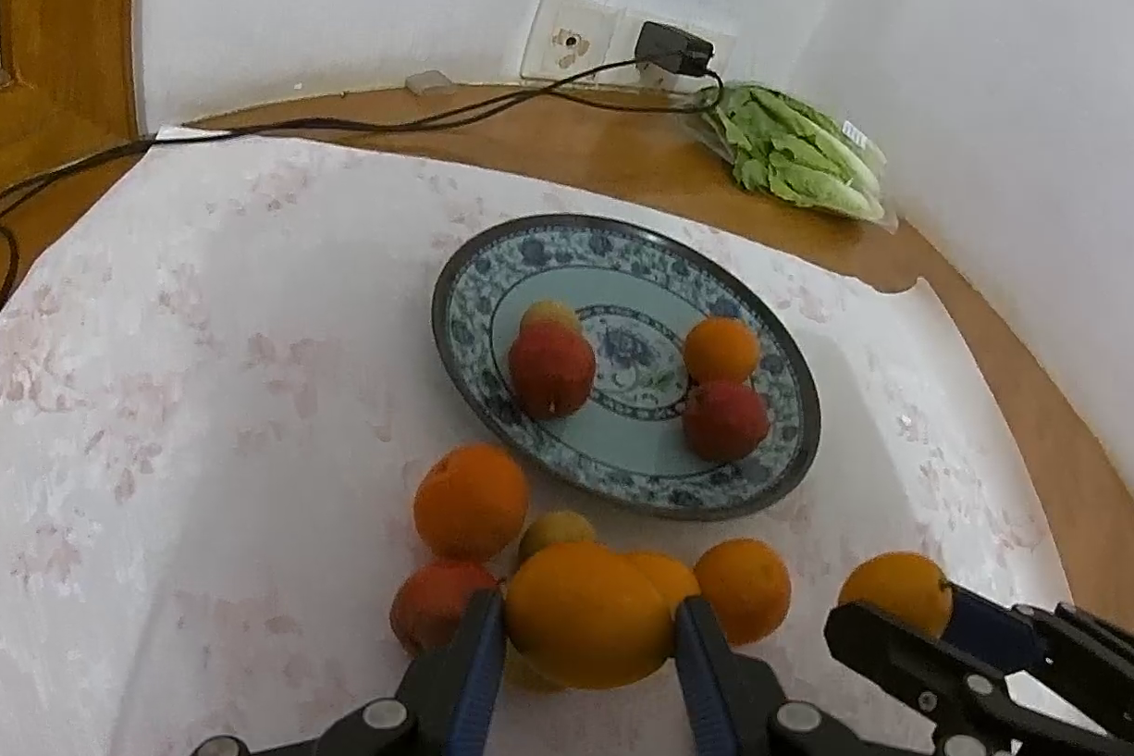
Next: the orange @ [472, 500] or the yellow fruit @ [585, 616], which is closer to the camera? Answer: The yellow fruit.
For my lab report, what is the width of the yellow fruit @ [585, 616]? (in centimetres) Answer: 3.4 cm.
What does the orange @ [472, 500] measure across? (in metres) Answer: 0.035 m.
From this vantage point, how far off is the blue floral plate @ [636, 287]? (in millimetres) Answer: 275 mm.
